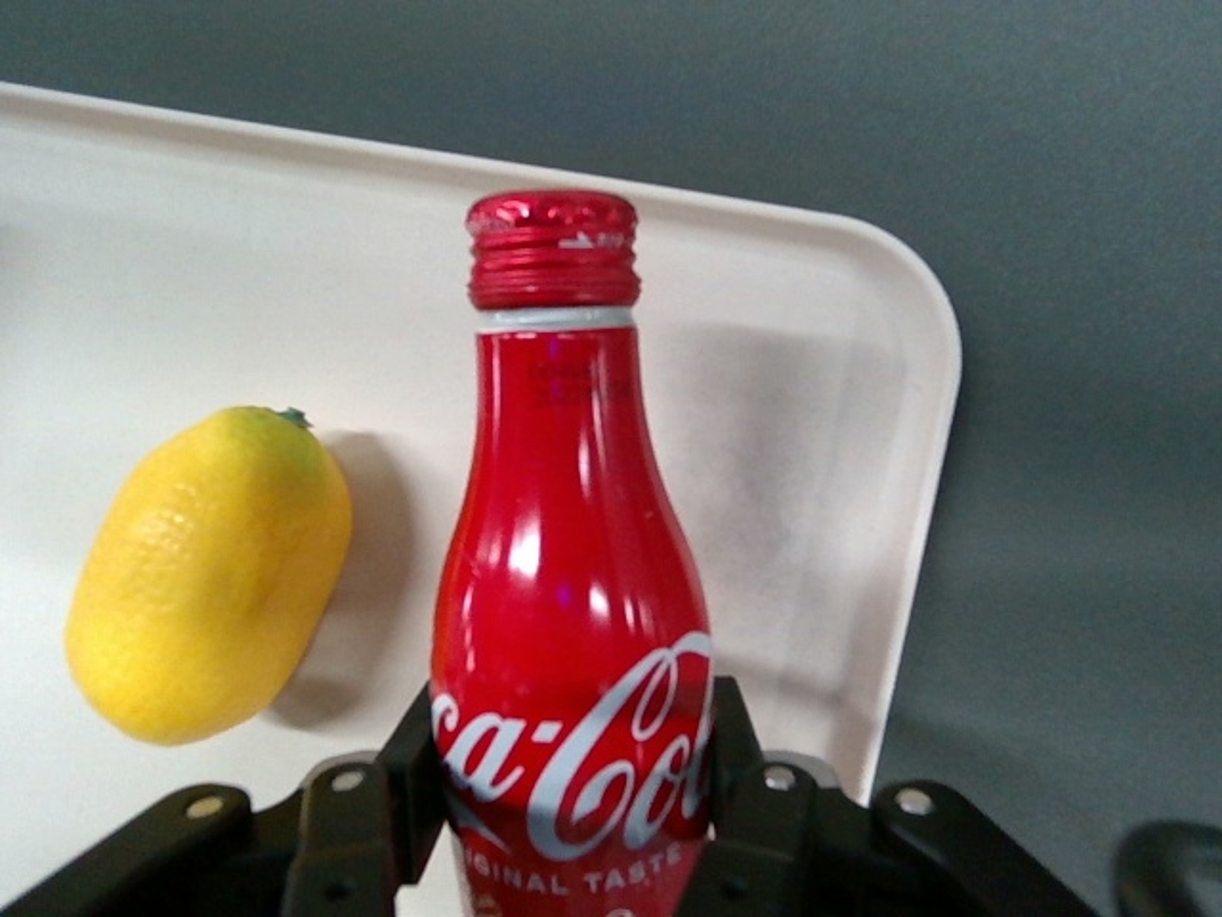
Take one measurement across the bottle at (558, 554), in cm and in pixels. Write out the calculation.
Real size ≈ 4.0 cm
Opposite edges: (449, 554), (690, 554)
Size in pixels = 690 - 449 = 241 px
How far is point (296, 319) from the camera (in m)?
0.208
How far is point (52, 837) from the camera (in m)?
0.210
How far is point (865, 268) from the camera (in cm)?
18.9
